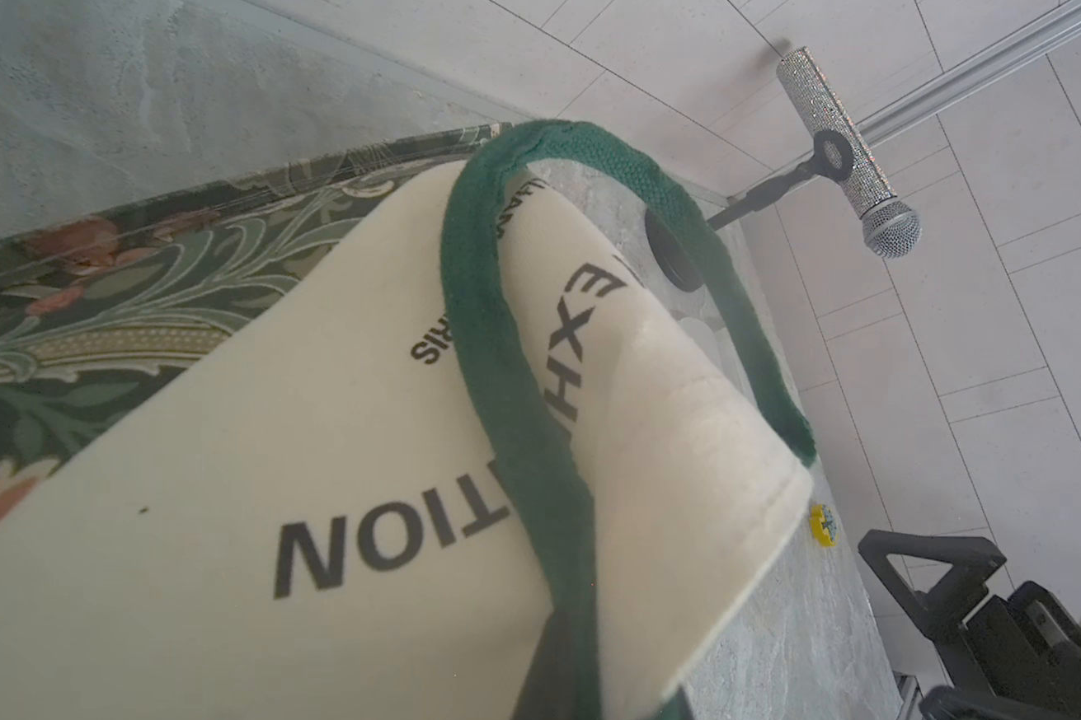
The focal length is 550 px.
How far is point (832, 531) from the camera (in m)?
0.735
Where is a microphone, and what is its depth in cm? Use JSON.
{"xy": [890, 225], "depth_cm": 51.4}
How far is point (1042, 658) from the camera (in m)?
0.252
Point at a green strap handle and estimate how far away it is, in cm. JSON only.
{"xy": [467, 283], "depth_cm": 13.2}
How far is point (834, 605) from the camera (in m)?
0.675
